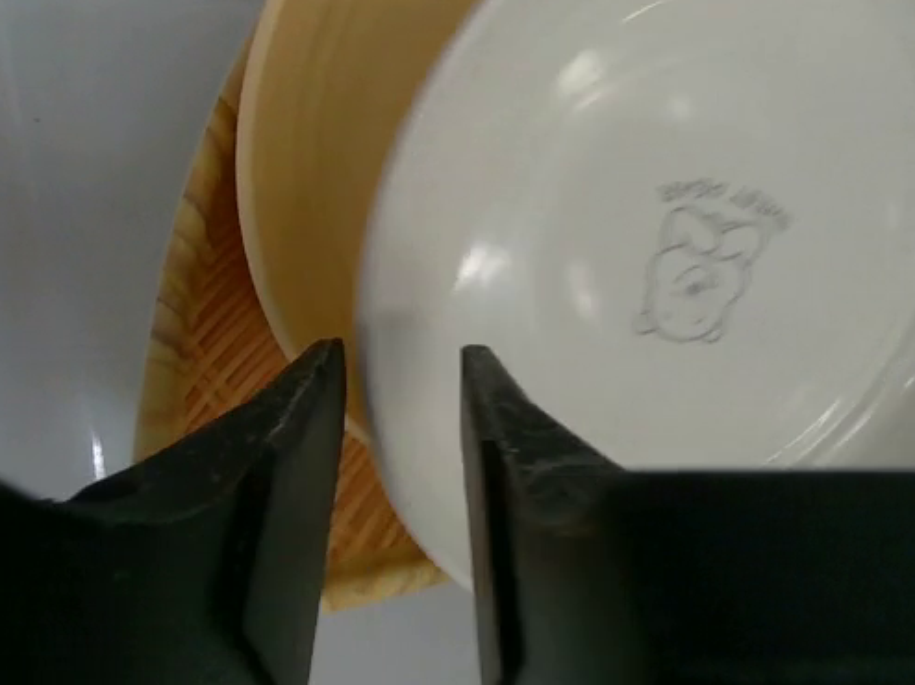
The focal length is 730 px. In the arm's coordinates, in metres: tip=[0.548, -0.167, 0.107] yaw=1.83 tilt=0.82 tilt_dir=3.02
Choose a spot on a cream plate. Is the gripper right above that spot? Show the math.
Cream plate: at (706, 173)
Where the gripper would land: (400, 359)
Error right in the image ≈ 0.073 m
Error up in the image ≈ 0.038 m
Image right, in the arm's axes = (cos(yaw), sin(yaw)) = (cos(1.83), sin(1.83)) = (-0.256, 0.967)
Image up, in the arm's axes = (-sin(yaw), cos(yaw)) = (-0.967, -0.256)
Move = error right × image right + error up × image up = 0.073 × (-0.256, 0.967) + 0.038 × (-0.967, -0.256) = (-0.055, 0.061) m
New position = tip + move = (0.548, -0.167) + (-0.055, 0.061) = (0.493, -0.106) m
Length of the move = √((-0.055)² + 0.061²) = 0.082 m
Lined up (within 0.02 m)? 0.082 ≥ 0.02, so no
